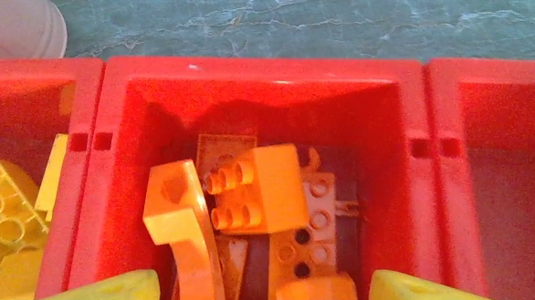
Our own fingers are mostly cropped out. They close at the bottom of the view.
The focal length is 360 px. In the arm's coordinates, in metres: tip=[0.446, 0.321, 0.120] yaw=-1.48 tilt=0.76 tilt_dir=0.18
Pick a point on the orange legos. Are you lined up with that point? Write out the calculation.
Orange legos: at (253, 187)
Going straight down, the gripper lands at: (278, 277)
Gap right in the picture ≈ -0.010 m
Gap up in the picture ≈ 0.038 m
Picture right, in the arm's axes = (cos(yaw), sin(yaw)) = (cos(-1.48), sin(-1.48)) = (0.091, -0.996)
Picture up, in the arm's axes = (-sin(yaw), cos(yaw)) = (0.996, 0.091)
Move = gap right × picture right + gap up × picture up = -0.010 × (0.091, -0.996) + 0.038 × (0.996, 0.091) = (0.037, 0.013) m
New position = tip + move = (0.446, 0.321) + (0.037, 0.013) = (0.483, 0.334) m
Length of the move = √(0.037² + 0.013²) = 0.039 m
Lined up (within 0.02 m)? 0.039 ≥ 0.02, so no
